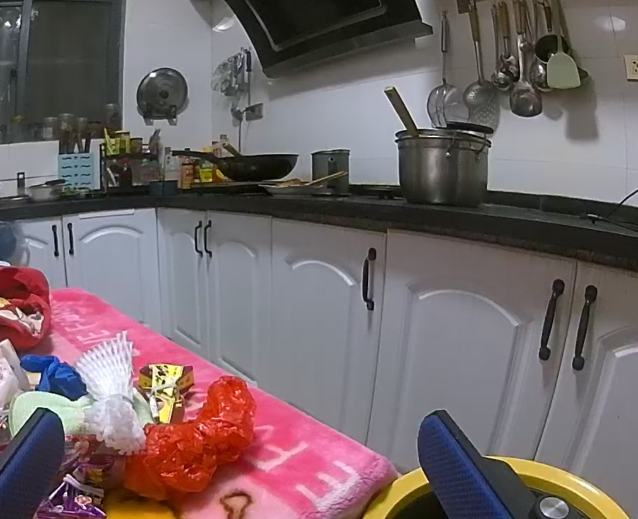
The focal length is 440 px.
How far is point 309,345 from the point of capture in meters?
1.088

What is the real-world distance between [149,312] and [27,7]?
74.82 inches

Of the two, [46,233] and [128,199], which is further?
[128,199]

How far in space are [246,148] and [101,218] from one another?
2.869 ft

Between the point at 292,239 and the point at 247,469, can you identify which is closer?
the point at 247,469

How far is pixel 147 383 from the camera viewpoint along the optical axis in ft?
1.345

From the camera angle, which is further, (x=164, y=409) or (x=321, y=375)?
(x=321, y=375)

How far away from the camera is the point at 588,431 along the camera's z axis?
1.819 ft

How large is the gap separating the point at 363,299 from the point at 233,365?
2.275 ft

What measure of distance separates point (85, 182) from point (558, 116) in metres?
2.112

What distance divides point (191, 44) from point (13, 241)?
1624 millimetres

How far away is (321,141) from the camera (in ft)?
5.840

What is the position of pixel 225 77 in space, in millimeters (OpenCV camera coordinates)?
(-493, -1036, 2262)

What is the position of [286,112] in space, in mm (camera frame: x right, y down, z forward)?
(-133, -683, 1941)

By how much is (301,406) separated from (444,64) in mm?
1147

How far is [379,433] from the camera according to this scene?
92.0 centimetres

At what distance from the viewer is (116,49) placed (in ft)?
6.815

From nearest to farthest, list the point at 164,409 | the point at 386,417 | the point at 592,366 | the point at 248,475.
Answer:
1. the point at 248,475
2. the point at 164,409
3. the point at 592,366
4. the point at 386,417

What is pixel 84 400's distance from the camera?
32.3 cm

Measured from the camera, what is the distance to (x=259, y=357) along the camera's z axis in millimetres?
1279

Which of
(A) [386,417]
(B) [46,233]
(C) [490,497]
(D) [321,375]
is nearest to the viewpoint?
(C) [490,497]

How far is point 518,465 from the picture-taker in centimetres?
38.8

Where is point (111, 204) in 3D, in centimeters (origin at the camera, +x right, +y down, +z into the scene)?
(-84.3, -24.0, 163.8)
